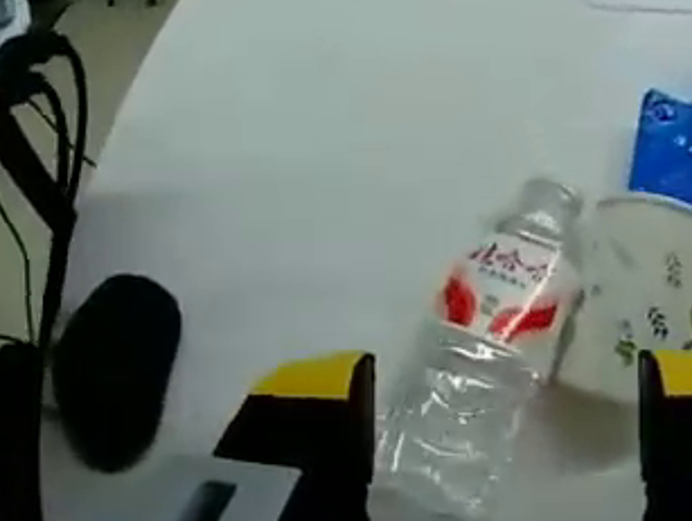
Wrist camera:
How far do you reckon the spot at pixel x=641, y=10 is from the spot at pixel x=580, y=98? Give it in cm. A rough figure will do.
Approximately 20 cm.

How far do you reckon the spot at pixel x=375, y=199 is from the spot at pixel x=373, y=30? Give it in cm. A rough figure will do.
Approximately 19 cm.

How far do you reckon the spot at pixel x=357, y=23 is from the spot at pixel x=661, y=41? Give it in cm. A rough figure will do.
Approximately 29 cm.

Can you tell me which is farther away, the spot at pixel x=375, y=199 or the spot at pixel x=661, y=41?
The spot at pixel x=661, y=41.

